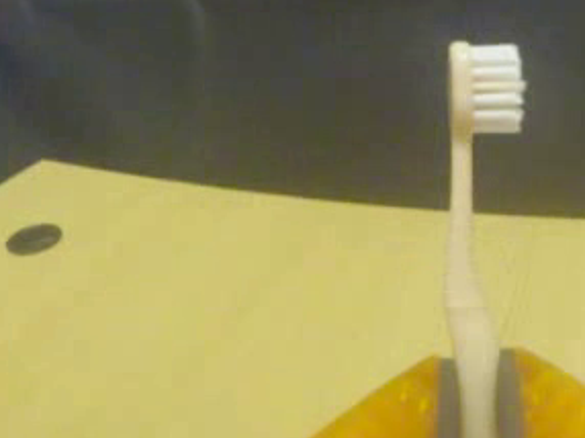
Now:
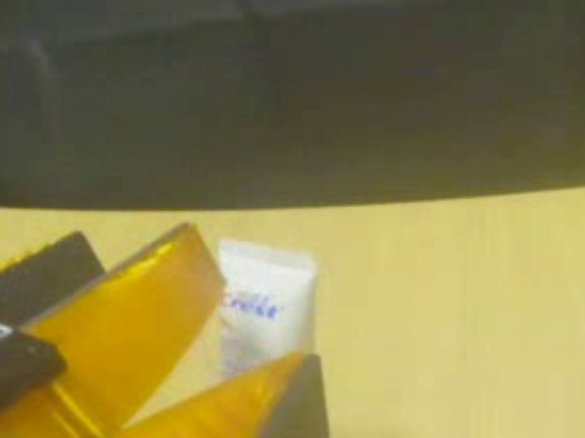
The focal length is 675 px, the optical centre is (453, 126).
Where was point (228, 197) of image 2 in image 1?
[394, 191]
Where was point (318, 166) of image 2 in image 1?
[505, 166]
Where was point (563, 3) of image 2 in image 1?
out of view
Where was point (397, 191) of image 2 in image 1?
out of view
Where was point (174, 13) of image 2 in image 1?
out of view
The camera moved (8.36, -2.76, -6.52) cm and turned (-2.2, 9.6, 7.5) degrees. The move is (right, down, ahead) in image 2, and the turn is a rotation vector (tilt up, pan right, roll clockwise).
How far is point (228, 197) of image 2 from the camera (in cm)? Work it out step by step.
Same point in image 1: (394, 191)
Lens distortion: too large to triangulate
Depth ~ 68.6 cm
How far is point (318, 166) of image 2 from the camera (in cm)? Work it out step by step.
Same point in image 1: (505, 166)
Lens distortion: too large to triangulate
Depth ~ 64.7 cm
